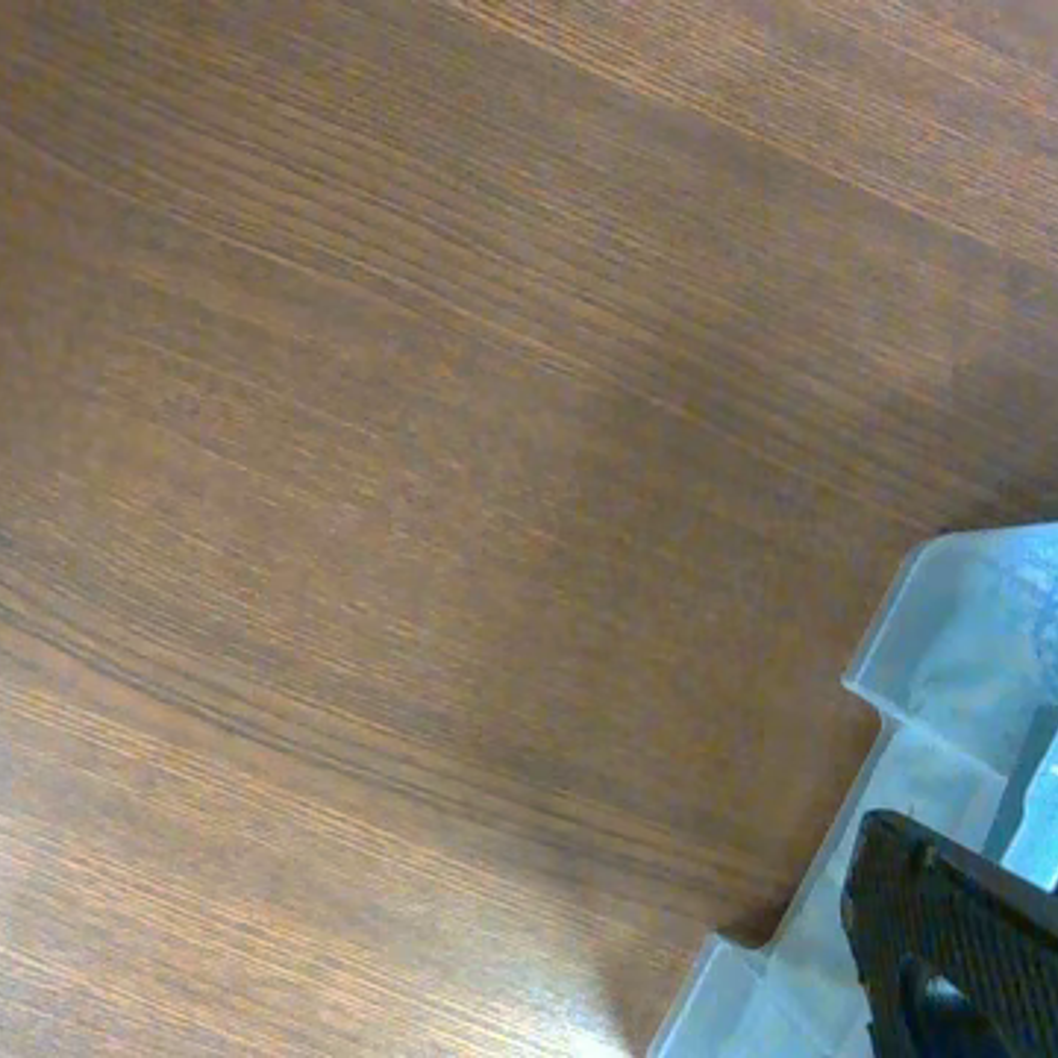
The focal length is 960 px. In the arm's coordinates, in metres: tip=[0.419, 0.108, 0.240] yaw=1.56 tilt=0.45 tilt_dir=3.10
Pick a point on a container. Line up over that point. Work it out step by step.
Container: pixel (1024, 650)
Spot straight below the gripper: (375, 618)
Error right in the picture: about 0.193 m
Error up in the picture: about -0.001 m
Picture right, in the arm's axes = (cos(yaw), sin(yaw)) = (cos(1.56), sin(1.56)) = (0.011, 1.000)
Picture up, in the arm's axes = (-sin(yaw), cos(yaw)) = (-1.000, 0.011)
Move = error right * picture right + error up * picture up = 0.193 * (0.011, 1.000) + (-0.001) * (-1.000, 0.011) = (0.003, 0.193) m
Goal = tip + move = (0.419, 0.108) + (0.003, 0.193) = (0.422, 0.301) m
Length of the move = sqrt(0.003^2 + 0.193^2) = 0.193 m
Already lined up (within 0.02 m)? 0.193 >= 0.02, so no
